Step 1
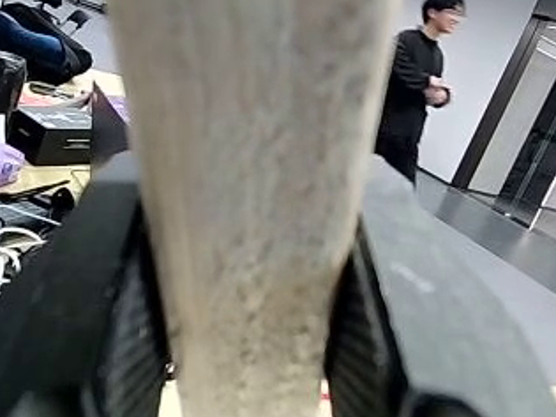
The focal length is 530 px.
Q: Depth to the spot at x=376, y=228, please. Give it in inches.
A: 2.8
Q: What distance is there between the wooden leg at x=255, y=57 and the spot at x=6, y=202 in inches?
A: 37.7
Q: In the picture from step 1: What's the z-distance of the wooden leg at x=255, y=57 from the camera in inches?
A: 2.0
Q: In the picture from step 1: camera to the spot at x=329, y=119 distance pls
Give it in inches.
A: 2.2
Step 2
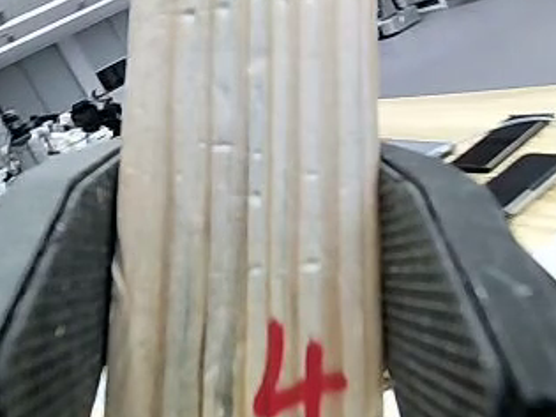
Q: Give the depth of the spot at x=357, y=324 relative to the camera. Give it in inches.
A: 3.2
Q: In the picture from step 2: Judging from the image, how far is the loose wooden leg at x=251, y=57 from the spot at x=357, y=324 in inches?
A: 1.7
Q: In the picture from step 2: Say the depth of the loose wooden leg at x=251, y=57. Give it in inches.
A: 3.0
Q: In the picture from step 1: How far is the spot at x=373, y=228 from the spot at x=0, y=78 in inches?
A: 43.5
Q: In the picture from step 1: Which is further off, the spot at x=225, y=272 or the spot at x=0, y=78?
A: spot at x=0, y=78
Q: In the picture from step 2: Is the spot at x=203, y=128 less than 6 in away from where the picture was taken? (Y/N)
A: Y
